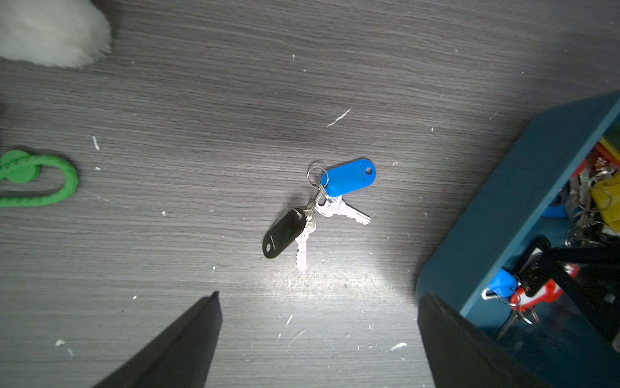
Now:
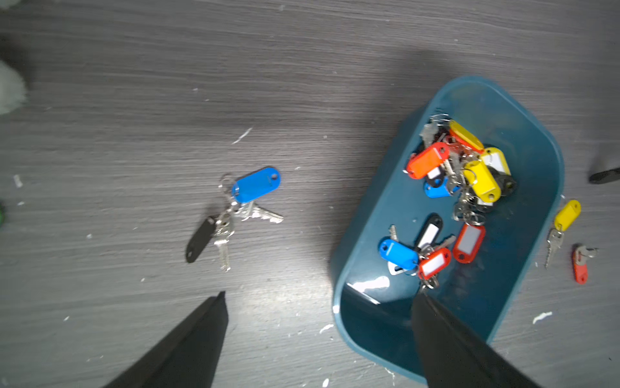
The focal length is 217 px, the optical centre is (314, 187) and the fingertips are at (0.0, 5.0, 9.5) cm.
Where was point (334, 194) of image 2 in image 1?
[431, 199]
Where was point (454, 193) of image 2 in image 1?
[573, 215]
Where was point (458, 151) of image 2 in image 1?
[591, 166]
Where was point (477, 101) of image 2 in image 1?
out of view
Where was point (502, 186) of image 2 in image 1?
out of view
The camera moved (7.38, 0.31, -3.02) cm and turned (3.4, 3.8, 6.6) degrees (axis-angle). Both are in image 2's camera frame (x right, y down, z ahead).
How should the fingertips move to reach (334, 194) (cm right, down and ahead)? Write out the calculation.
Match in image 1: (431, 199)
Lens distortion: small
Corrected for the turn = (431, 199) rotated by (-3.4, -3.8, -6.6) degrees = (415, 199)
Shift in x = 415 − 334 = 81 px
Pixels from centre = 415 − 314 = 101 px
Depth = (focal length × move right − pixels from centre × move ahead) / shift = (217 × 7.38 − 101 × (-3.02)) / 81 = (1601.46 − (-305.02)) / 81 = 1906.48 / 81 = 23.5 cm
Right of the camera = (x − centre x) × depth / focal length = (334 − 314) × 23.5 / 217 = 2.2 cm
Down from the camera = (y − centre y) × depth / focal length = (194 − 187) × 23.5 / 217 = 0.8 cm
Offset = (right, down, depth) − fingertips = (2.2, 0.8, 23.5) − (0.0, 5.0, 9.5) = (2.2, -4.2, 14.0) cm
Would the fingertips close on that exact spot? no
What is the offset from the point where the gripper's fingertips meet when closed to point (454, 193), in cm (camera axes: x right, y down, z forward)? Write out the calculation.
Match in image 1: (573, 215)
Lens distortion: small
Corrected for the turn = (573, 215) rotated by (-3.4, -3.8, -6.6) degrees = (544, 198)
Shift in x = 544 − 454 = 90 px
Pixels from centre = 544 − 314 = 230 px
Depth = (focal length × move right − pixels from centre × move ahead) / shift = (217 × 7.38 − 230 × (-3.02)) / 90 = (1601.46 − (-694.6)) / 90 = 2296.06 / 90 = 25.5 cm
Right of the camera = (x − centre x) × depth / focal length = (454 − 314) × 25.5 / 217 = 16.5 cm
Down from the camera = (y − centre y) × depth / focal length = (193 − 187) × 25.5 / 217 = 0.7 cm
Offset = (right, down, depth) − fingertips = (16.5, 0.7, 25.5) − (0.0, 5.0, 9.5) = (16.5, -4.3, 16.0) cm
Would the fingertips close on that exact spot? no
